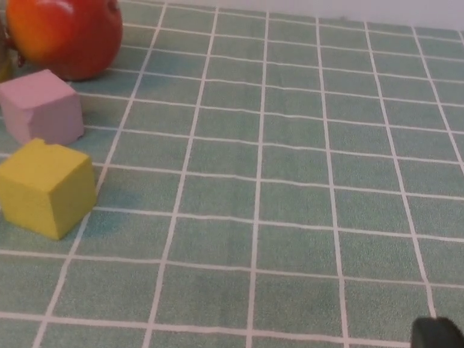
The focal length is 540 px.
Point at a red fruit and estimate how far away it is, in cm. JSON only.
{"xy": [65, 32], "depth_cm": 36.7}
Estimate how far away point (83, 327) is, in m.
0.259
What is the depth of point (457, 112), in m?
0.437
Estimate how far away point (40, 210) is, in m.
0.284
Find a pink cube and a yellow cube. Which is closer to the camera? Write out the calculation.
Pink cube: pixel (39, 101), depth ≈ 32.9 cm
Yellow cube: pixel (44, 176), depth ≈ 28.0 cm
Depths: 28.0 < 32.9
Closer to the camera: yellow cube
